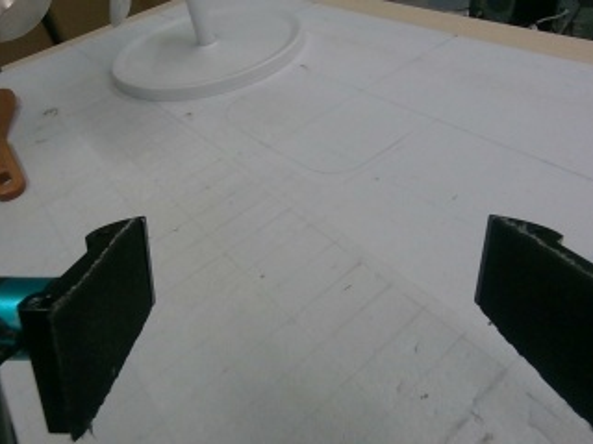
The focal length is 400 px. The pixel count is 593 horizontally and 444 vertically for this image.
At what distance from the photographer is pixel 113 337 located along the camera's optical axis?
7.8cm

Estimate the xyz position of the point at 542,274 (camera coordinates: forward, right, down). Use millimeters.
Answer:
(81, 48, 10)

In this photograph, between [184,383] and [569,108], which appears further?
[569,108]

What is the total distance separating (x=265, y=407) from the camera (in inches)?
6.48

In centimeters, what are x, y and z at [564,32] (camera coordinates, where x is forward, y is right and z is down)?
(147.0, 94.3, -67.1)

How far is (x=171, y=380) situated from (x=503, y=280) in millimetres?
145

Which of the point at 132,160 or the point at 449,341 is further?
the point at 132,160

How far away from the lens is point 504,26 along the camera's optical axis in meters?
0.387

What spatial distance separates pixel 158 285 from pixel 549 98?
0.966 feet

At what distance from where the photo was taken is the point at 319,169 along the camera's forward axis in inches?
10.63

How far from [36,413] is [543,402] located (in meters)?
0.211

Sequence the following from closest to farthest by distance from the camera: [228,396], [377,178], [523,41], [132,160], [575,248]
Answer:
[228,396] → [575,248] → [377,178] → [132,160] → [523,41]

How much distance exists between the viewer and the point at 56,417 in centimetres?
6.2

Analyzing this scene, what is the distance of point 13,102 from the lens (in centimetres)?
39.7

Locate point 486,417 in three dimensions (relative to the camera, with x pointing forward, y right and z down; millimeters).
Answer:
(155, 71, 73)

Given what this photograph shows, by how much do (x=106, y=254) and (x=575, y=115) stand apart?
311 millimetres

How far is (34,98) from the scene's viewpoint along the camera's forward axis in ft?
1.352

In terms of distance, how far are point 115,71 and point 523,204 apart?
1.282 ft

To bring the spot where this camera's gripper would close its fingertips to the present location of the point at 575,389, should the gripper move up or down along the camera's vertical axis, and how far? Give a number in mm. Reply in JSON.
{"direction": "down", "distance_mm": 23}

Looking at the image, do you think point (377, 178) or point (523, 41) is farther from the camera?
point (523, 41)

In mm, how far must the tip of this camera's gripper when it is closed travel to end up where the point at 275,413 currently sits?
88

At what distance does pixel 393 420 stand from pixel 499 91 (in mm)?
259

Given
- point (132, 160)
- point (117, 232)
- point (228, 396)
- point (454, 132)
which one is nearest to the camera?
point (117, 232)

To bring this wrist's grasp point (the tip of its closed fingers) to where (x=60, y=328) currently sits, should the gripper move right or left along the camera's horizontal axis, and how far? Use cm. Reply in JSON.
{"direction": "left", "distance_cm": 4.0}

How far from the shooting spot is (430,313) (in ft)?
0.616

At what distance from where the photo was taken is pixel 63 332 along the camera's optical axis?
0.063 m

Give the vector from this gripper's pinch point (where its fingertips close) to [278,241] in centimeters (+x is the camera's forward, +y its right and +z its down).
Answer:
(11.6, -1.2, 0.5)
